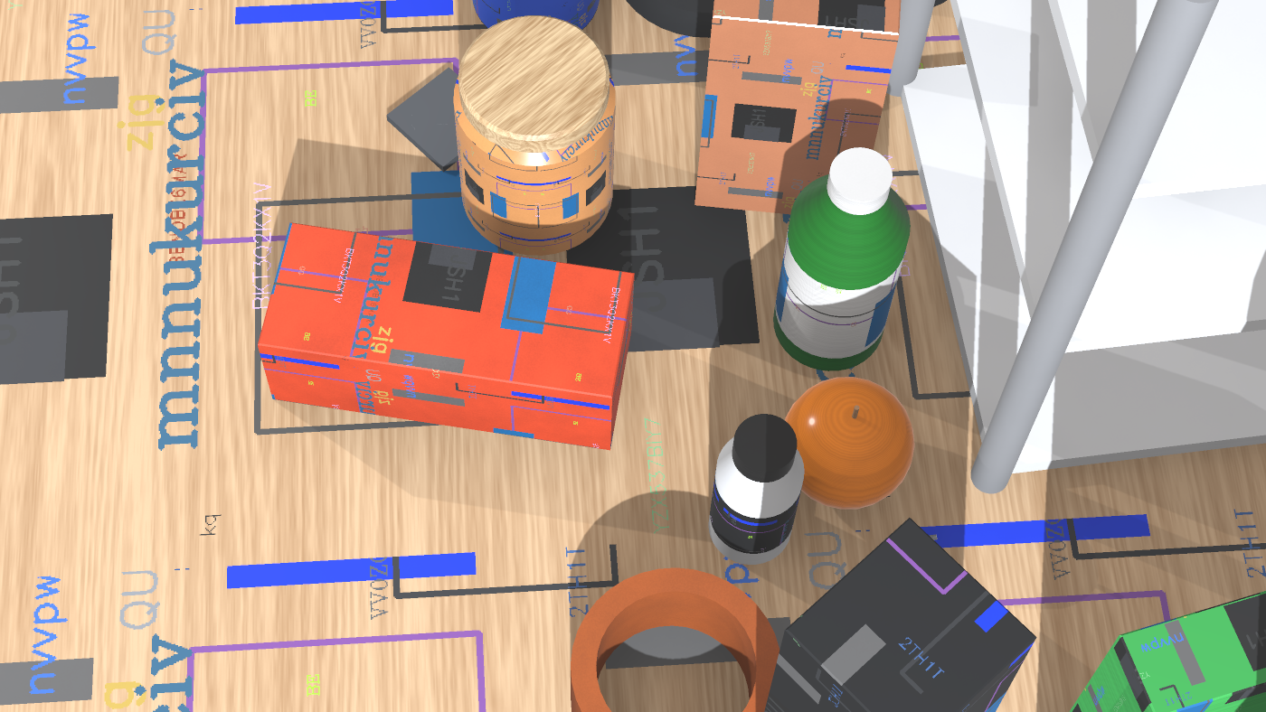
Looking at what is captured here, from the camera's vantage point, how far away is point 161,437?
44.65 inches

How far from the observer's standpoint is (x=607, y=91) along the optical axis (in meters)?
1.10

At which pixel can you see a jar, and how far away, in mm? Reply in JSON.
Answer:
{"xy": [535, 135], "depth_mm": 1086}

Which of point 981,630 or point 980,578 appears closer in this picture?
point 981,630

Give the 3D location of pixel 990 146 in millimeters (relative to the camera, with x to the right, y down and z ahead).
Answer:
(173, -101, 1058)

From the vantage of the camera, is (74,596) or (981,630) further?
(74,596)

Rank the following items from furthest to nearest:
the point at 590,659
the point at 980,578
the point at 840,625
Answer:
the point at 980,578, the point at 590,659, the point at 840,625

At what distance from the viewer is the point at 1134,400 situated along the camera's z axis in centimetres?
114.5

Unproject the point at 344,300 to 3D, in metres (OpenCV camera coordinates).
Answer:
(-0.145, -0.028, 1.102)

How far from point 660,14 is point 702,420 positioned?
0.828 feet

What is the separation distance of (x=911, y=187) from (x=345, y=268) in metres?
0.32

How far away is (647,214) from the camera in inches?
47.35

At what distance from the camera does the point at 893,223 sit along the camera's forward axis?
1.06 meters

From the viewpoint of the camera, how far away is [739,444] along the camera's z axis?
40.47 inches

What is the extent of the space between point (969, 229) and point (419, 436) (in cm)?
32.0

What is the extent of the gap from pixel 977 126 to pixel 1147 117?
15.96 inches

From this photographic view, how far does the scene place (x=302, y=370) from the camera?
110.8cm

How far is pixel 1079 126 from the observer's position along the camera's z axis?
41.66 inches
